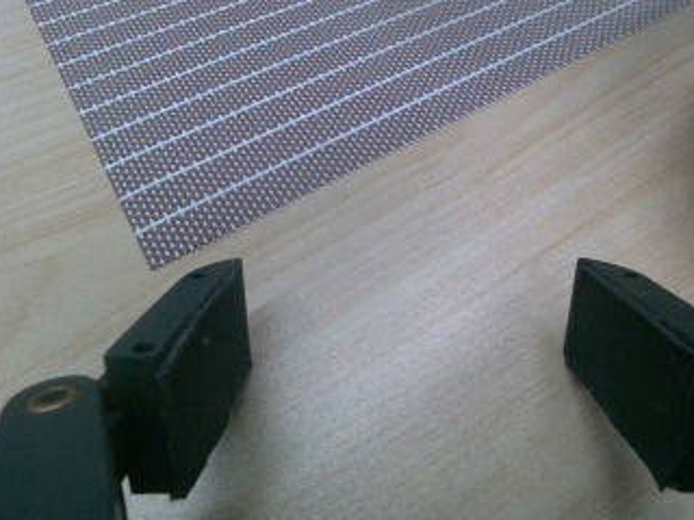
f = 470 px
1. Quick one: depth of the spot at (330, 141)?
The camera is 0.136 m from the spot at (330, 141).
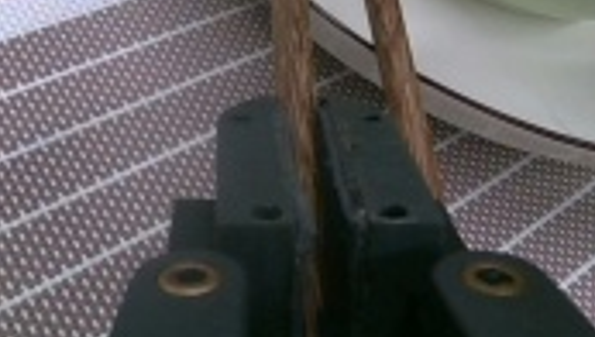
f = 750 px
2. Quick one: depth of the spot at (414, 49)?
The camera is 0.179 m from the spot at (414, 49).
